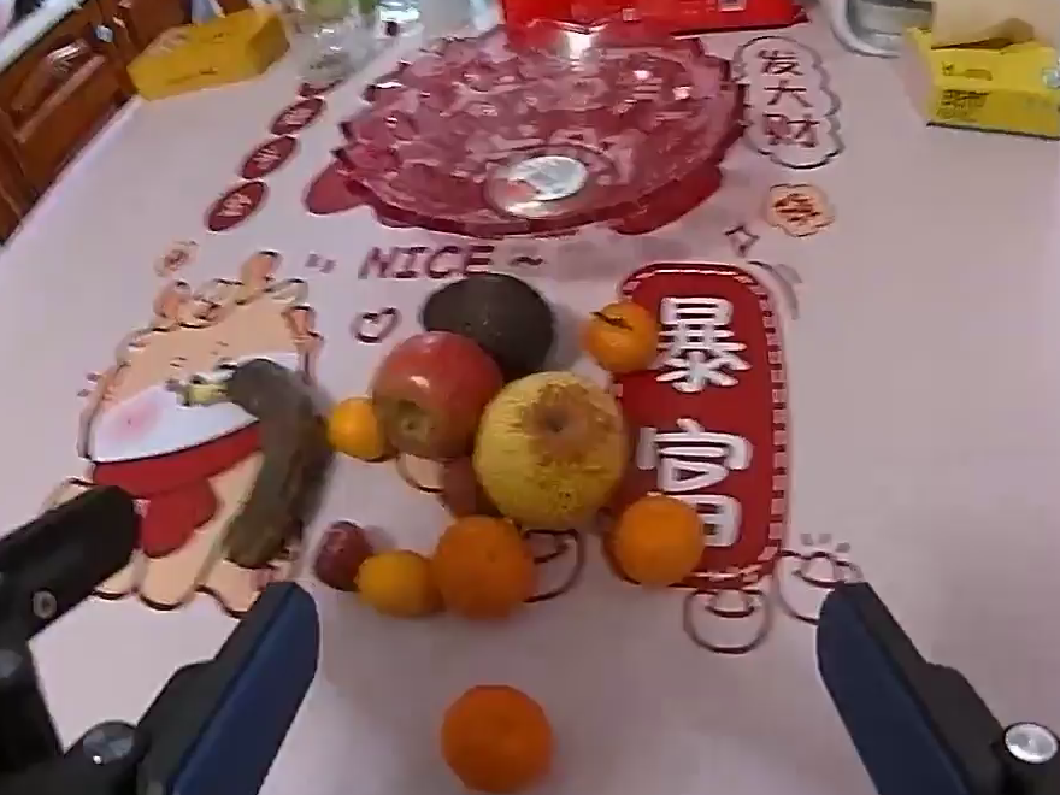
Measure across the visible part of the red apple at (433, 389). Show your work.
Physical size ≈ 6.2 cm
Edge pixels: (401, 451), (462, 336)
Size in the image = √((462 − 401)² + (451 − 336)²) = 130 px
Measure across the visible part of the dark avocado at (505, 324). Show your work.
Physical size ≈ 6.9 cm
Edge pixels: (444, 285), (550, 353)
Size in the image = √((550 − 444)² + (353 − 285)²) = 126 px
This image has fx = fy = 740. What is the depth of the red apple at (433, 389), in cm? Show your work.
Distance from the camera = focal length × physical size / size in the image = 740 × 6.2 / 130 = 35.3 cm
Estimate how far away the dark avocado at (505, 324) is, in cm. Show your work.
Distance from the camera = focal length × physical size / size in the image = 740 × 6.9 / 126 = 40.5 cm
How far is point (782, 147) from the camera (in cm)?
51.2
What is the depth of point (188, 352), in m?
0.450
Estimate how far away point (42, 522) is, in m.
0.111
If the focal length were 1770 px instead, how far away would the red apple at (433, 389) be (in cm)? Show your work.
Distance from the camera = focal length × physical size / size in the image = 1770 × 6.2 / 130 = 84.4 cm
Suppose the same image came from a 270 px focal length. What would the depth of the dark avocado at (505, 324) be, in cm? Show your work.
Distance from the camera = focal length × physical size / size in the image = 270 × 6.9 / 126 = 14.8 cm
